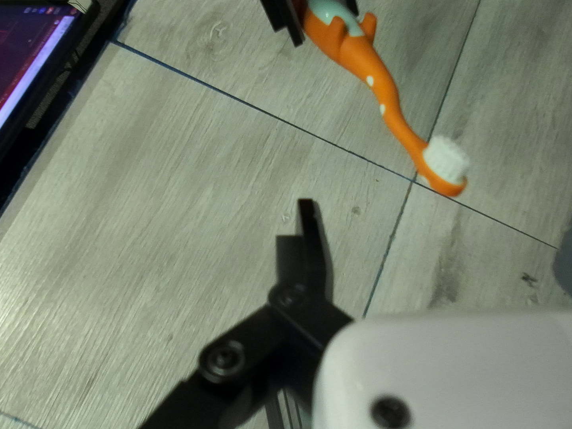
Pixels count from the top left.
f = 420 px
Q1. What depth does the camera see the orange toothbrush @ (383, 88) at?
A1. About 0.192 m

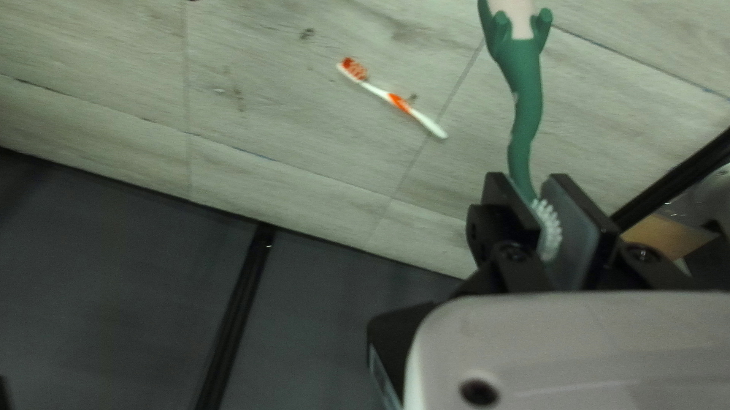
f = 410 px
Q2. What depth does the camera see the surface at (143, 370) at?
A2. About 0.618 m

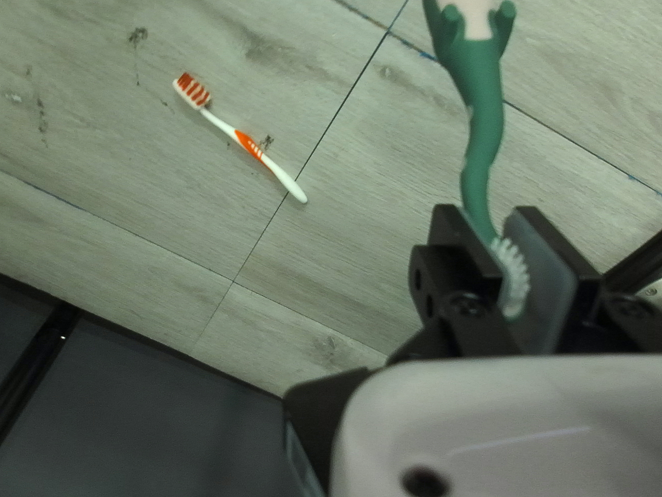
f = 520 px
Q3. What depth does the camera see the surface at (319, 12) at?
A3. About 0.390 m

